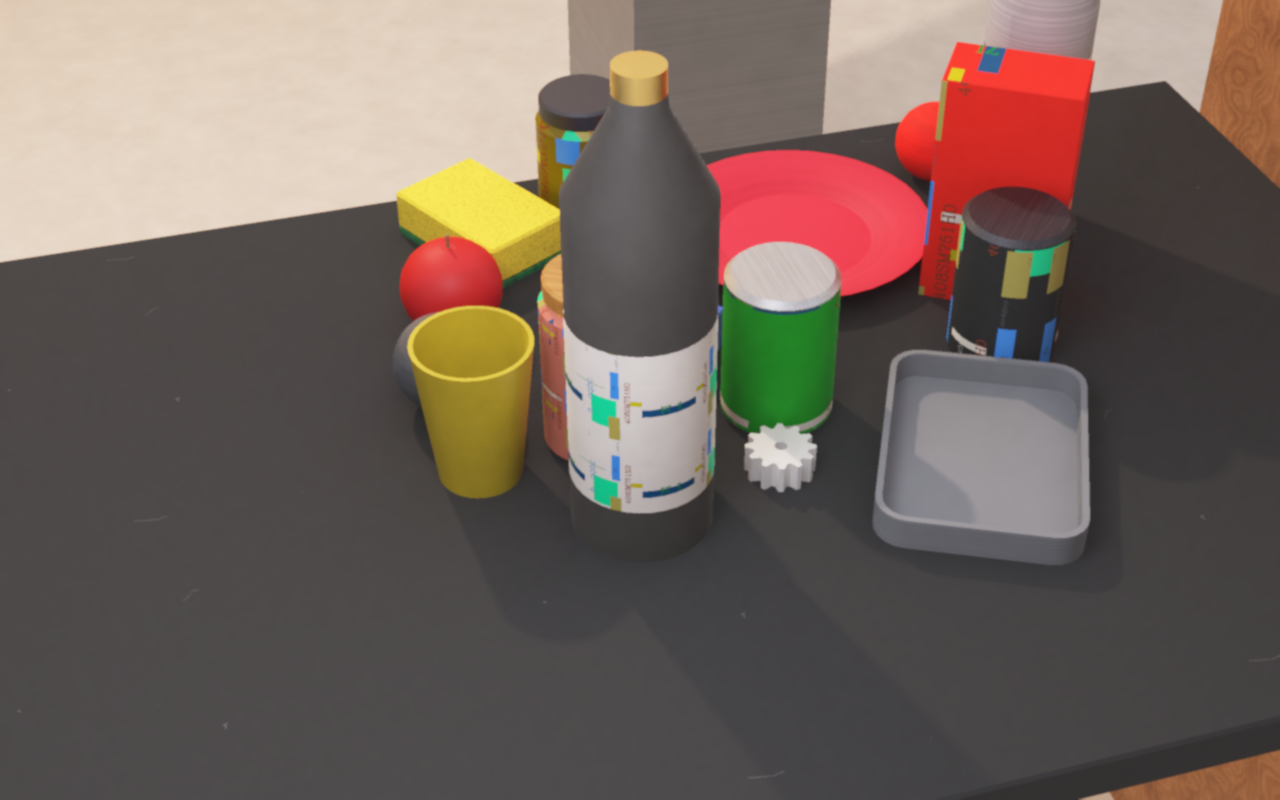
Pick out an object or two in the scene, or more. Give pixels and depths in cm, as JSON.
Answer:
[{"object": "gear", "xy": [780, 457], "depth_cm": 114.7}, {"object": "sponge", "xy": [483, 217], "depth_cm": 133.3}]

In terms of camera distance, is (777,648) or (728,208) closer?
(777,648)

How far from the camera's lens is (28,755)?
0.99 m

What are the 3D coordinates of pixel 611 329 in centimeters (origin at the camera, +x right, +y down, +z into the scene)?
(-1.6, -3.8, 99.6)

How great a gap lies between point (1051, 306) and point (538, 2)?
251.4 cm

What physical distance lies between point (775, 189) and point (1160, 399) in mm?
352

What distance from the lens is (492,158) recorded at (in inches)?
122.64

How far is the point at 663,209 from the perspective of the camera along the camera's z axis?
0.95 meters

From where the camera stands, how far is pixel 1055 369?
1.21m

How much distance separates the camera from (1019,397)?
1.22 meters

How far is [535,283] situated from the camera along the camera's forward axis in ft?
4.37

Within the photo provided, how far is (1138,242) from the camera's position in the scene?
1368mm

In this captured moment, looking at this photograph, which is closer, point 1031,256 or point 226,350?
point 1031,256

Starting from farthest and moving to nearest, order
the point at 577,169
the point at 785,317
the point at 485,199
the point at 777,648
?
the point at 485,199, the point at 785,317, the point at 777,648, the point at 577,169

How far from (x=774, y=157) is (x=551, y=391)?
1.256ft

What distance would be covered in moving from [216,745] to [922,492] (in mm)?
453

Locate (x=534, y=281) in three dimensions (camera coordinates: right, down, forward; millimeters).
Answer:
(-77, -86, 1333)

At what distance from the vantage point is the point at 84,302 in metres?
1.31
